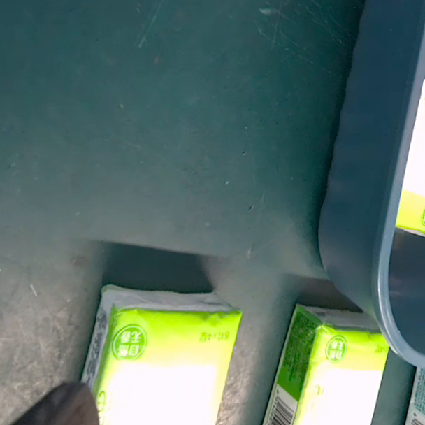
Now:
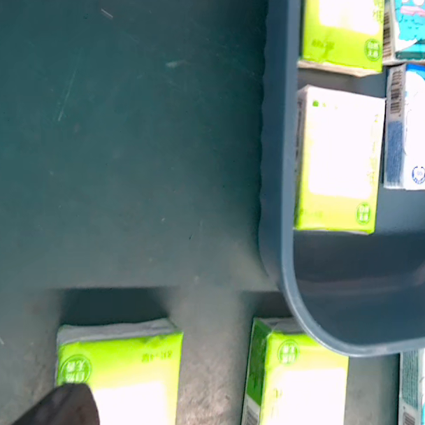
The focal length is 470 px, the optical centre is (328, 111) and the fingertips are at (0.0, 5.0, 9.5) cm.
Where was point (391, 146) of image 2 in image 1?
out of view
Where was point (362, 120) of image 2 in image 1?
out of view
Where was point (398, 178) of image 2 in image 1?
out of view
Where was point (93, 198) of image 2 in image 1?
[160, 144]
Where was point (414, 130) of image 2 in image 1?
out of view
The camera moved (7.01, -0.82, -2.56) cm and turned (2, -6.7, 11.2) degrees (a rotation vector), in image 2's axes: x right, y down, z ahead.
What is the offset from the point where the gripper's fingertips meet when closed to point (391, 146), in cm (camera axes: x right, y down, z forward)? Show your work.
Match in image 1: out of view, so can't triangulate
Depth by eye ≈ 29.1 cm
Right of the camera ≈ 3.9 cm
Down from the camera ≈ 2.0 cm
From the fingertips = (right, down, depth) - fingertips = (3.9, 2.0, 29.1) - (0.0, 5.0, 9.5) = (3.9, -3.0, 19.6) cm
If I closed now, would that point be between the fingertips? no
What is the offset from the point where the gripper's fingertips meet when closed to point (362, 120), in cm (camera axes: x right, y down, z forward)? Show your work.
Match in image 1: out of view, so can't triangulate
Depth by eye ≈ 26.2 cm
Right of the camera = (x - centre x) * depth / focal length = (362 - 328) * 26.2 / 470 = 1.9 cm
Down from the camera = (y - centre y) * depth / focal length = (120 - 111) * 26.2 / 470 = 0.5 cm
From the fingertips = (right, down, depth) - fingertips = (1.9, 0.5, 26.2) - (0.0, 5.0, 9.5) = (1.9, -4.5, 16.7) cm
If I closed now, would that point be between the fingertips? no
